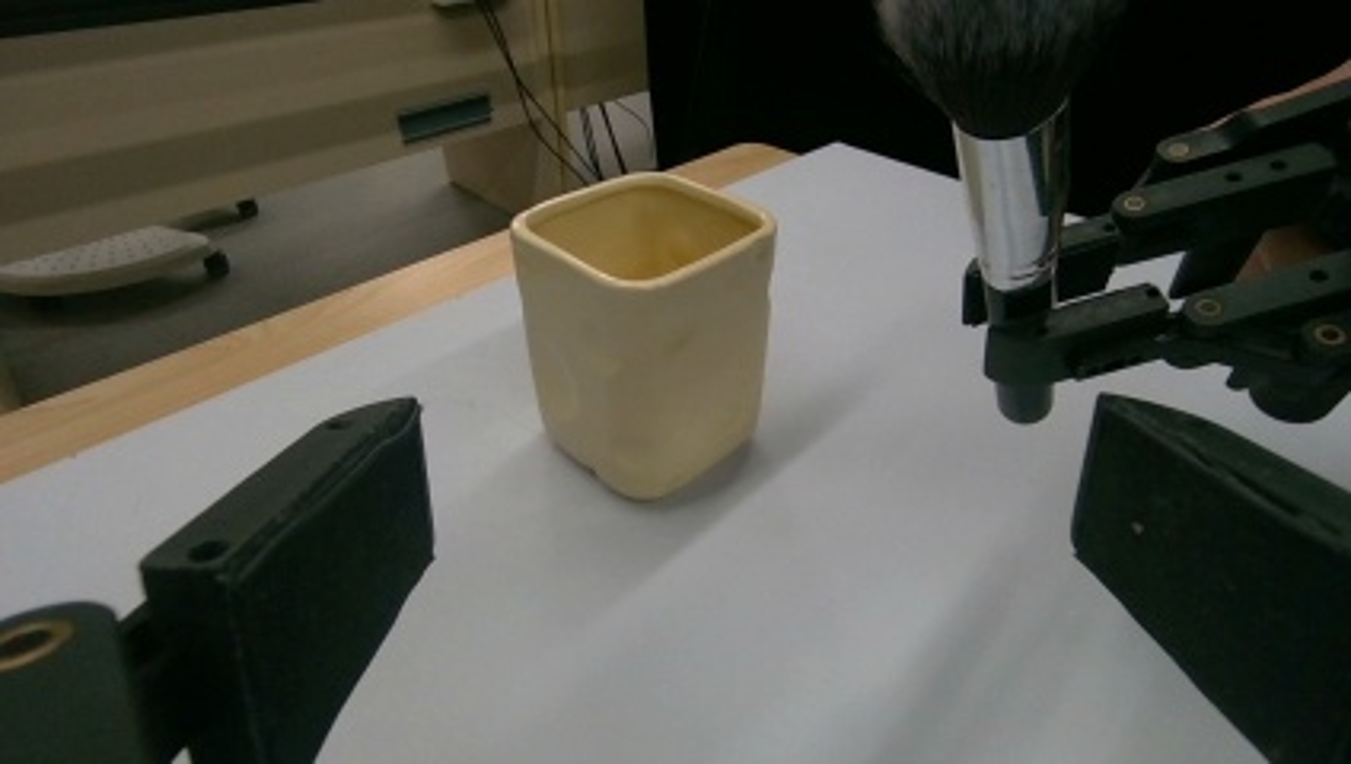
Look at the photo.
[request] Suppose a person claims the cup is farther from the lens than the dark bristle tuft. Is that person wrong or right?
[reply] Right
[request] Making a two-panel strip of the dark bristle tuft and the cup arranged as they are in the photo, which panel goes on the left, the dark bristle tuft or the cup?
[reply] The cup
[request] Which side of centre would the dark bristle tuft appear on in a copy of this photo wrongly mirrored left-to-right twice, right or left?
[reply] Right
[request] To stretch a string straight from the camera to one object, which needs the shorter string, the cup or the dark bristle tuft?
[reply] The dark bristle tuft
